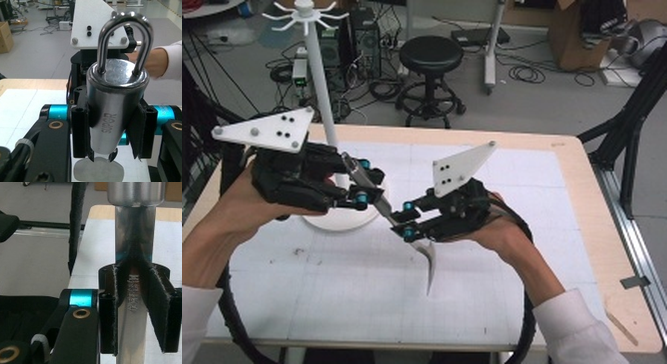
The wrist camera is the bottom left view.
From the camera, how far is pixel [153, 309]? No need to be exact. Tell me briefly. It's about 4 inches away.
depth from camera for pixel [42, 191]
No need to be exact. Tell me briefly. Approximately 78 inches.
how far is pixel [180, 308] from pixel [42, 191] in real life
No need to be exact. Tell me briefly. I'd say 84 inches.
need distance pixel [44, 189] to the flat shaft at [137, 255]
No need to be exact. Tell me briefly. It's about 84 inches.
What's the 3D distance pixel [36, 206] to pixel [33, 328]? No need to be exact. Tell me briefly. My estimate is 61 inches.
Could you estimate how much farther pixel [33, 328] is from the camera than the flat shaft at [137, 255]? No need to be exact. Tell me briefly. I'd say 15 inches.
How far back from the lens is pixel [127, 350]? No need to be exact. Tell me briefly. Around 5 inches.
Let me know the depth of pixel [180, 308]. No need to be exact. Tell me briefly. Maybe 3 inches.
